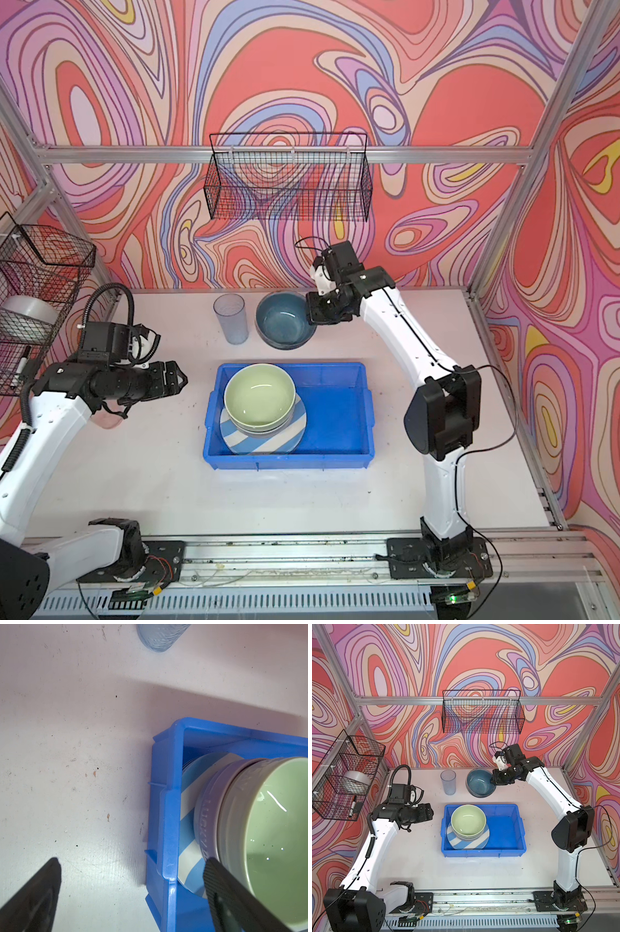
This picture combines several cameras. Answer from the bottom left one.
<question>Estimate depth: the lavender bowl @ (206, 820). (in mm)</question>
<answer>The lavender bowl @ (206, 820) sits about 199 mm away.</answer>
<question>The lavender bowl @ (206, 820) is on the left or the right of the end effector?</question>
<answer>The lavender bowl @ (206, 820)? right.</answer>
